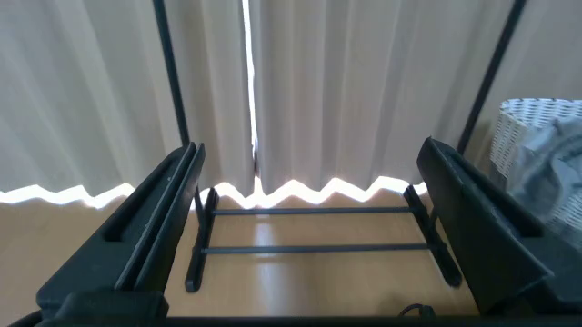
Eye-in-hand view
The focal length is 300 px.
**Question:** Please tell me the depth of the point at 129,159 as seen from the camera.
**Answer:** roughly 40.0 in

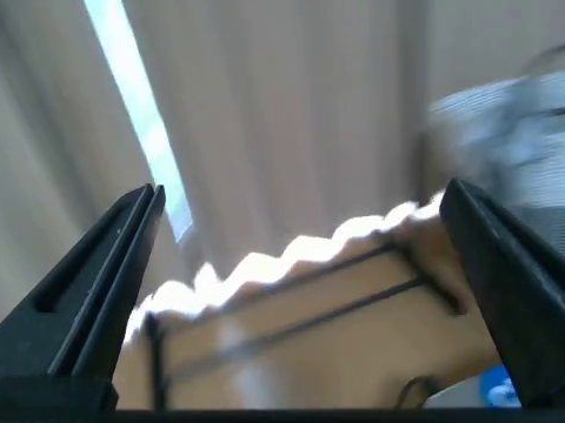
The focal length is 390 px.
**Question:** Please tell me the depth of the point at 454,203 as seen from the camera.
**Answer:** roughly 8.0 in

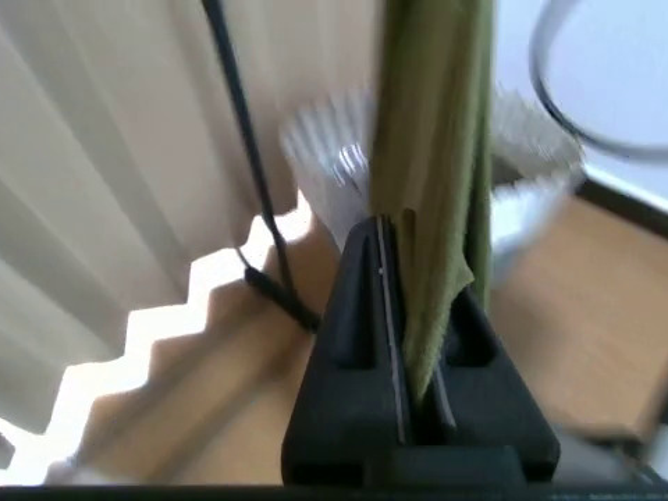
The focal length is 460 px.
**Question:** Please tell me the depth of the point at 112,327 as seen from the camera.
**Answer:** roughly 38.6 in

